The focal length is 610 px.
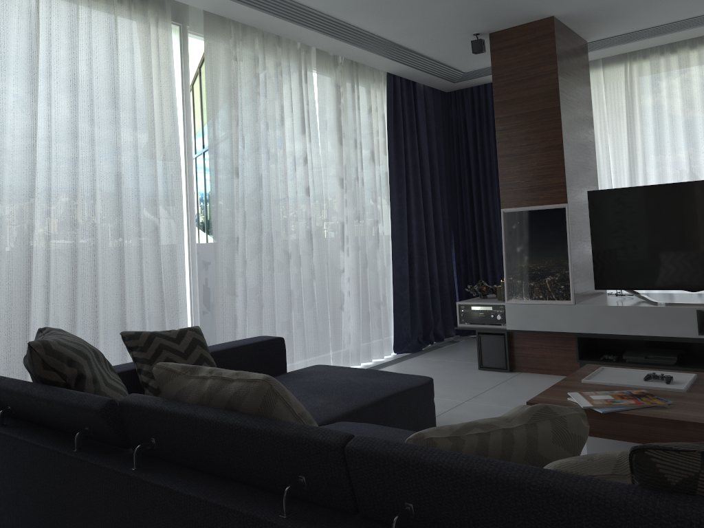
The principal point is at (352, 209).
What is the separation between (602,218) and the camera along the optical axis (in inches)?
168

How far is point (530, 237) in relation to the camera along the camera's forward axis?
4.40 meters

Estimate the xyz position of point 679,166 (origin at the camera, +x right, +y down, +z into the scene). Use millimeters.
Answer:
(2799, -368, 5188)

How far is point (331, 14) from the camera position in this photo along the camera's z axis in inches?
161

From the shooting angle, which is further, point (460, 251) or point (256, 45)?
point (460, 251)

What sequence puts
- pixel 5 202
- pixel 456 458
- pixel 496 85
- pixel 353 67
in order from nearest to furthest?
pixel 456 458
pixel 5 202
pixel 496 85
pixel 353 67

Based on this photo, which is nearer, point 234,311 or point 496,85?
point 234,311

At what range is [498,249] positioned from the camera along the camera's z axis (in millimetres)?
6086

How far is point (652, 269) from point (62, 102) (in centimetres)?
377

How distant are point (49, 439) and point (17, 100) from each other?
6.13 feet

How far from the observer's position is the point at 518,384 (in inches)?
161

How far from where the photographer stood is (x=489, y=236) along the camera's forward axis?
6.14 metres

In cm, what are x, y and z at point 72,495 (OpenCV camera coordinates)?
(-80, 82, 174)

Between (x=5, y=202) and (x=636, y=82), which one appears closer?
(x=5, y=202)

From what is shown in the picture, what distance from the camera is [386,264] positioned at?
538cm

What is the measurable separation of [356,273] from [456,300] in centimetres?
172

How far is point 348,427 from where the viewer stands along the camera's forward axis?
2.33m

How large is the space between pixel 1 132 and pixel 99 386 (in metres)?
1.55

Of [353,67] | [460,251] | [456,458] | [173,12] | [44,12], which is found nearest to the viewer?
[456,458]

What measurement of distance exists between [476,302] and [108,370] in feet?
9.90

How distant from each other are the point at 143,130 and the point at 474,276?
12.3 ft

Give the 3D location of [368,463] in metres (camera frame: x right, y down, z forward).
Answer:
(0.03, 0.50, 1.19)

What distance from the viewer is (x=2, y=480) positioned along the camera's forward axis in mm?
2021
